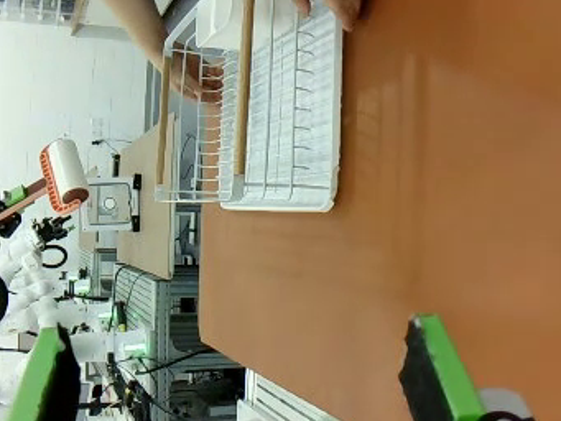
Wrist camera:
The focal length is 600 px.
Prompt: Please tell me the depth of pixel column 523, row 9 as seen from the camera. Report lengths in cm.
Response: 48.0 centimetres

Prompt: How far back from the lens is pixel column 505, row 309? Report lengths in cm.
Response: 48.8 centimetres

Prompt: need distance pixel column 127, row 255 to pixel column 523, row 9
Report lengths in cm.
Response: 208.8 centimetres

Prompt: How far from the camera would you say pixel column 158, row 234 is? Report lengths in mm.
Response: 1937 millimetres

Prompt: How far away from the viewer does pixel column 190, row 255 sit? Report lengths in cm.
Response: 195.5 centimetres

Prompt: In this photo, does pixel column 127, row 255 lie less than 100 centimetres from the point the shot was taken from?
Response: nope

